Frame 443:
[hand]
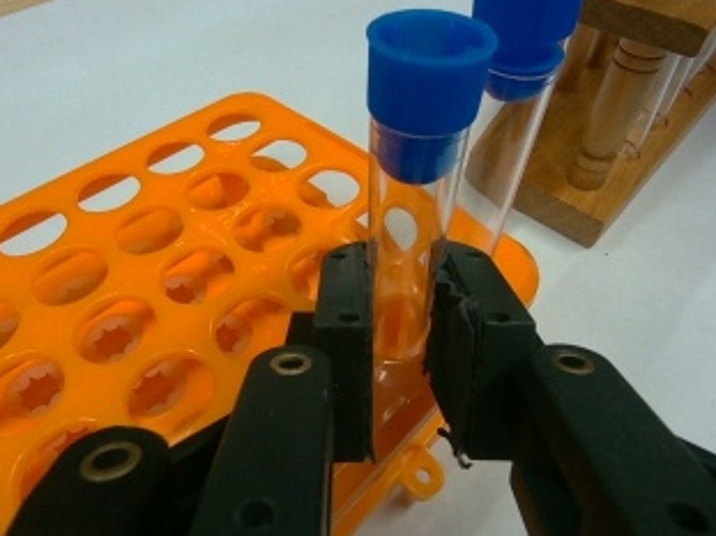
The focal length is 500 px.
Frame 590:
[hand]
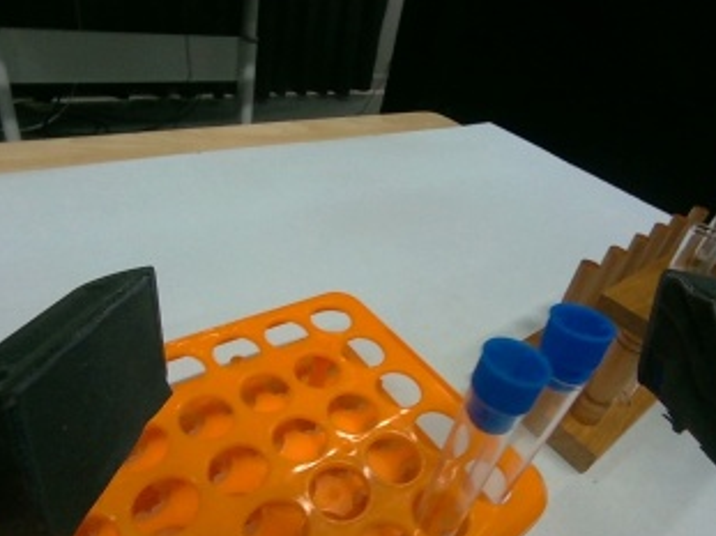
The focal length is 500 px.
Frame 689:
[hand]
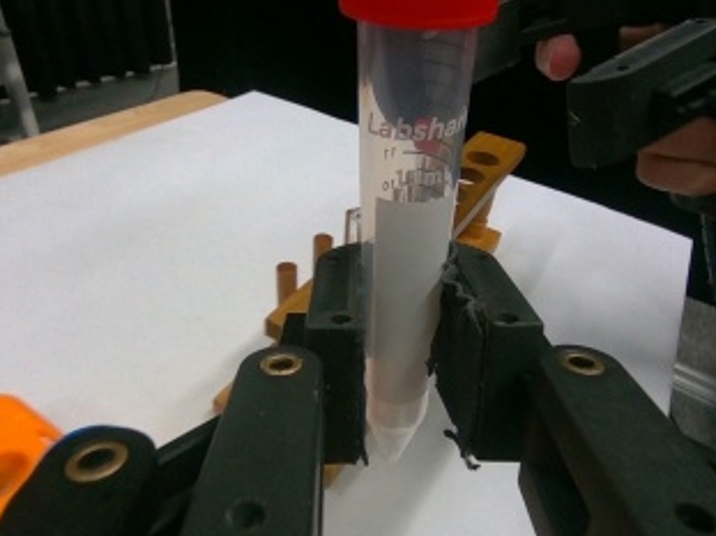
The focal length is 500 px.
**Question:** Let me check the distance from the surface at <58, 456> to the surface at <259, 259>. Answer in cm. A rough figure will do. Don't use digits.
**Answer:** thirty centimetres

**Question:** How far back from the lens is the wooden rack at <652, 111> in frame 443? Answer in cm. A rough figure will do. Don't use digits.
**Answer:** eighteen centimetres

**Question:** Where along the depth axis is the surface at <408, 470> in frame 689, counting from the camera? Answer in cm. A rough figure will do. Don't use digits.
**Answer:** twenty-three centimetres

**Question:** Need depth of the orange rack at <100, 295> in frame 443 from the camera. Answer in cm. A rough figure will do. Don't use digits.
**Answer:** twelve centimetres

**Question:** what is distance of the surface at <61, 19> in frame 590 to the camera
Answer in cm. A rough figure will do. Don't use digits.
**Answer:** one hundred sixty-one centimetres

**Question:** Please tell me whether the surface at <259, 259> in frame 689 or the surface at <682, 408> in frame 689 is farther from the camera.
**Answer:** the surface at <682, 408> in frame 689

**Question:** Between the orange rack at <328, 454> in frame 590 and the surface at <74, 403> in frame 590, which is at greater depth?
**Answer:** the orange rack at <328, 454> in frame 590

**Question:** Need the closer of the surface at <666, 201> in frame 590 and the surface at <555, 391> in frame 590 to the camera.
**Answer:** the surface at <555, 391> in frame 590

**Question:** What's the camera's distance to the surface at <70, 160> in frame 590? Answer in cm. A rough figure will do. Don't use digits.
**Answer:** forty-one centimetres

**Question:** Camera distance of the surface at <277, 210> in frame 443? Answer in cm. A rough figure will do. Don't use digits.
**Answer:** fourteen centimetres

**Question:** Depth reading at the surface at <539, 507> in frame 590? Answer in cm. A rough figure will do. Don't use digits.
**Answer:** sixteen centimetres

